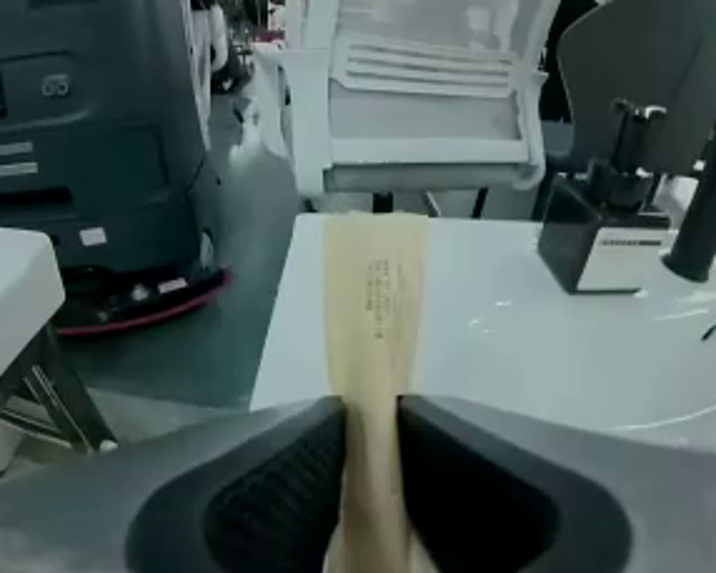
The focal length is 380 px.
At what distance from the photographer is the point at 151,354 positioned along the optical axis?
75.6 centimetres

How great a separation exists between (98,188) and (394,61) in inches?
22.56

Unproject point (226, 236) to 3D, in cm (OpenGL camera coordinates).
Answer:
(-39.8, 14.3, -110.1)

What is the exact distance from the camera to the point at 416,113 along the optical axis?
1.841 ft

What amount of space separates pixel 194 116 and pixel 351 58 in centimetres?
46.2

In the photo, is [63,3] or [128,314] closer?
[63,3]

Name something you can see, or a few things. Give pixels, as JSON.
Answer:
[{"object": "tan packet", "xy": [374, 304]}]

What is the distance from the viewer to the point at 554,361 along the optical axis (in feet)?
0.678

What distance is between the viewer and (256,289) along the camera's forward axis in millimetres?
950

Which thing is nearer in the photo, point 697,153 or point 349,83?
point 349,83

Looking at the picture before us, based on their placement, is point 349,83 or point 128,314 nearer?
point 349,83

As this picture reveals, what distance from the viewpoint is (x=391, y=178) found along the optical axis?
571mm

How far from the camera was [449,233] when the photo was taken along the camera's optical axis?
0.994ft

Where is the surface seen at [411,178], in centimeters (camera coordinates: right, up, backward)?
(8.7, 16.9, -57.9)

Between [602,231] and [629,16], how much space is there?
0.534 metres

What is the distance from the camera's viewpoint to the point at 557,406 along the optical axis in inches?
7.19

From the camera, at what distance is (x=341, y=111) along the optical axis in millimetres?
534

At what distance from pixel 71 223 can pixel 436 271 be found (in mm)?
699
